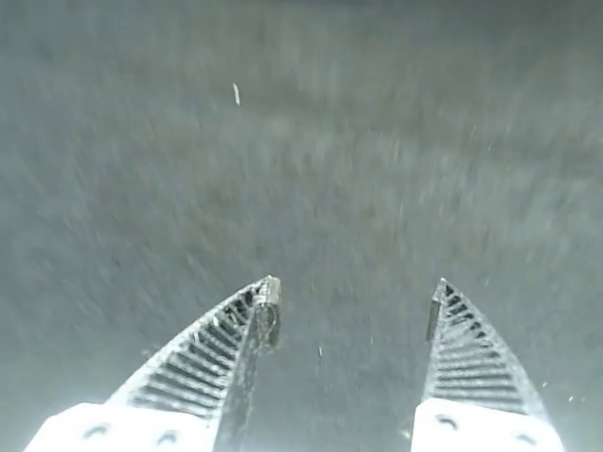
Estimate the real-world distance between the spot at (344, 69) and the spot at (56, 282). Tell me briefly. 17.8 cm or so.
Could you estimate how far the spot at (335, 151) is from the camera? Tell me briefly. Approximately 21.9 cm.
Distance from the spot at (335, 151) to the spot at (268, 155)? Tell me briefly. Straight line: 3.4 cm.
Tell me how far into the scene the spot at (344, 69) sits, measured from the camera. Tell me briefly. Estimated at 23.5 cm.
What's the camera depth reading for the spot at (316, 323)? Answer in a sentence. The depth is 19.0 cm.
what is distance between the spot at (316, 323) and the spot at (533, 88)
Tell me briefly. Roughly 17.5 cm.
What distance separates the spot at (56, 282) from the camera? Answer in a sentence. It's roughly 19.0 cm from the lens.
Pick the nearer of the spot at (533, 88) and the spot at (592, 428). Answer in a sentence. The spot at (592, 428) is closer.
